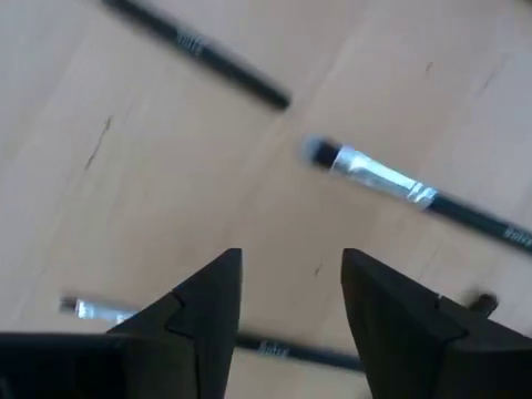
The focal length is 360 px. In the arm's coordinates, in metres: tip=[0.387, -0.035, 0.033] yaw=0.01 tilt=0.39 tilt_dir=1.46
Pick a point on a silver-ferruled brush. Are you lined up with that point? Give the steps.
Silver-ferruled brush: pixel (426, 198)
Where the gripper would land: (273, 254)
Gap right in the image ~ 0.061 m
Gap up in the image ~ 0.022 m
Image right, in the arm's axes = (cos(yaw), sin(yaw)) = (cos(0.01), sin(0.01)) = (1.000, 0.010)
Image up, in the arm's axes = (-sin(yaw), cos(yaw)) = (-0.010, 1.000)
Move = gap right * image right + gap up * image up = 0.061 * (1.000, 0.010) + 0.022 * (-0.010, 1.000) = (0.061, 0.023) m
New position = tip + move = (0.387, -0.035) + (0.061, 0.023) = (0.448, -0.012) m
Length of the move = sqrt(0.061**2 + 0.023**2) = 0.065 m
Lined up (within 0.02 m)? 0.065 >= 0.02, so no
